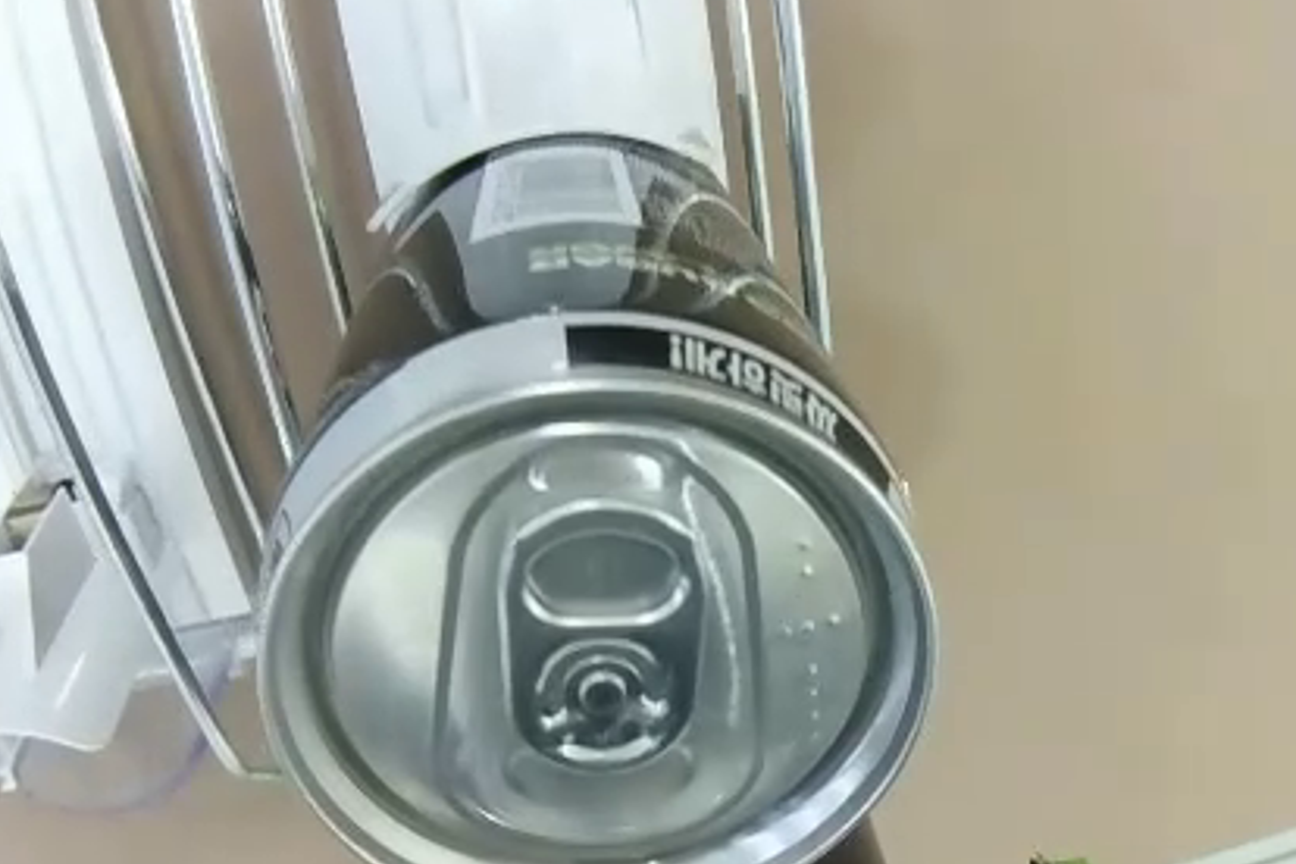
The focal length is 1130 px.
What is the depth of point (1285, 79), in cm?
20.6
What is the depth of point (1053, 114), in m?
0.208
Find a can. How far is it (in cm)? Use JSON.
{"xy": [599, 624], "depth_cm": 8.7}
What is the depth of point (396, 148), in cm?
19.4
